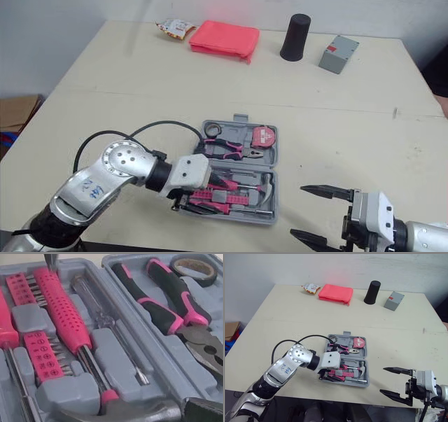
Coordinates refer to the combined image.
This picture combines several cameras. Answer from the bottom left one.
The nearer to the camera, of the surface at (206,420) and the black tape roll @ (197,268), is the surface at (206,420).
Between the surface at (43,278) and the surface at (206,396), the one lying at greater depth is the surface at (43,278).
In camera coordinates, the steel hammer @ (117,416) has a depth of 19.7 cm.
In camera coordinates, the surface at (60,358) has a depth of 22.9 cm.
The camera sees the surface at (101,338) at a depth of 24.7 cm.
